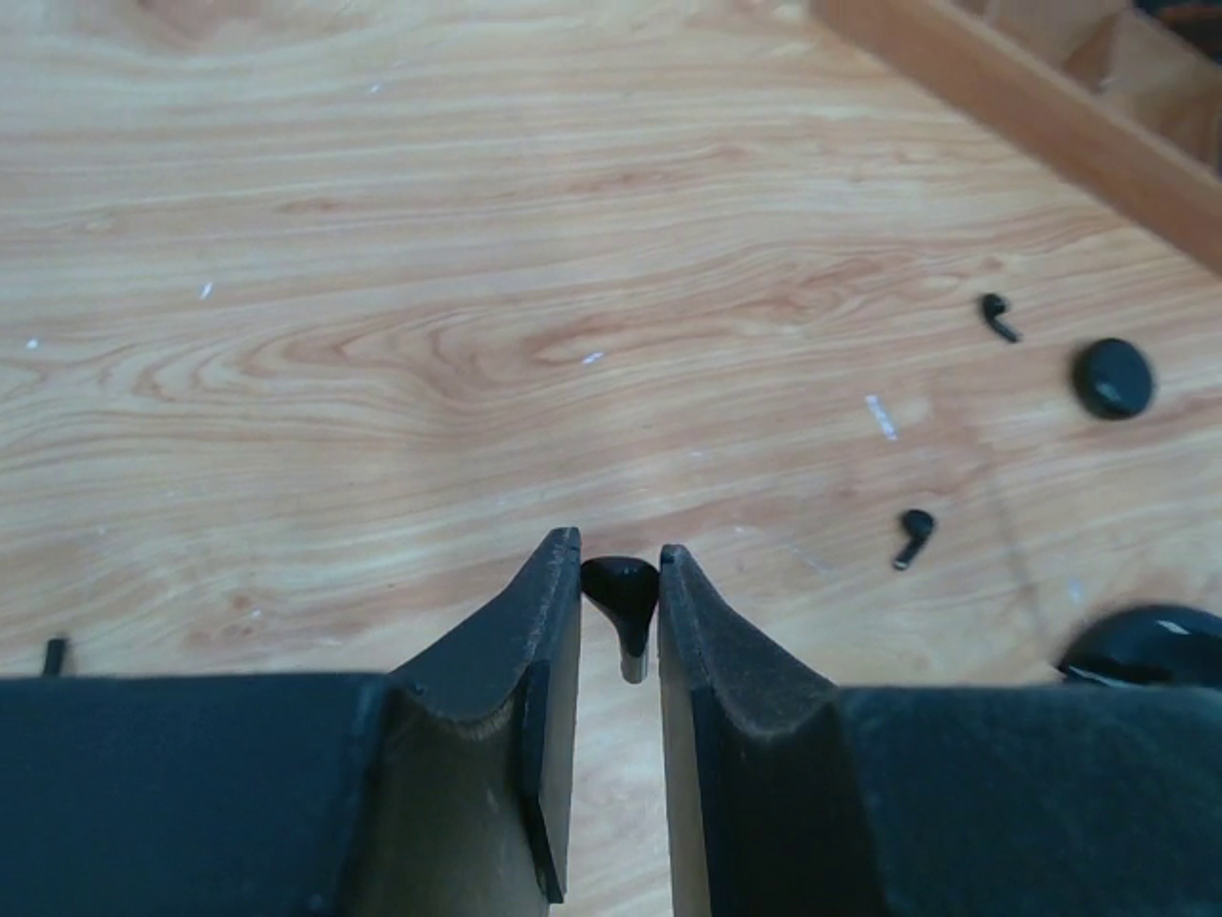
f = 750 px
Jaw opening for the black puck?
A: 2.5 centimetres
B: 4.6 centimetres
B

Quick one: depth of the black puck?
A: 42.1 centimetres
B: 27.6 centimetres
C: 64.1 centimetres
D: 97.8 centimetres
A

